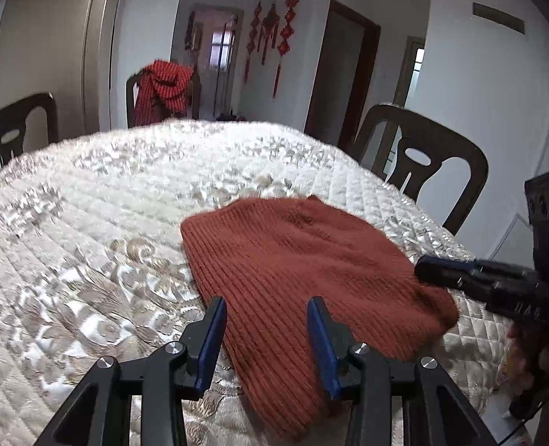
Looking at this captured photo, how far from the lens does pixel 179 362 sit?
6.8 centimetres

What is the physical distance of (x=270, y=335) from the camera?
124 millimetres

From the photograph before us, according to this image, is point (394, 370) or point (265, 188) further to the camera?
point (265, 188)

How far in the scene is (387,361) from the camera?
6.6cm

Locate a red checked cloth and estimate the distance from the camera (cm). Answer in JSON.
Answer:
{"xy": [163, 90], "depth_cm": 95.8}

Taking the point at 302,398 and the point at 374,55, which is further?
the point at 374,55

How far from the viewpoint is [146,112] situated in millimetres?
967

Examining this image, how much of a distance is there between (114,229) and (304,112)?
253.8cm

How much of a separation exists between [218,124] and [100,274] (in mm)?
558

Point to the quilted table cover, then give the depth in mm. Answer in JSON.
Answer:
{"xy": [75, 245], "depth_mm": 185}

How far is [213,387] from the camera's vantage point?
0.389 feet

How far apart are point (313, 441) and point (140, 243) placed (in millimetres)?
223

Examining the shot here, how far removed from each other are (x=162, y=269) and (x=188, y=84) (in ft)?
3.967

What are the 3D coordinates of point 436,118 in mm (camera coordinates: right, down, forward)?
(975, -647, 1096)

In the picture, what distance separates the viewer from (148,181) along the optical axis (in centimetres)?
31.0

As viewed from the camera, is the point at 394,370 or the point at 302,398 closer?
the point at 394,370

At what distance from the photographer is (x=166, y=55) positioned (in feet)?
4.659

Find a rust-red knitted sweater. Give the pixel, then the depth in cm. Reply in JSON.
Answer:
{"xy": [299, 275], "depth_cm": 16.1}

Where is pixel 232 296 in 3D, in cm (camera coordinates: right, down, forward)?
(-2.7, 4.7, 14.7)

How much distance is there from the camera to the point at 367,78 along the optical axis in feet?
8.171
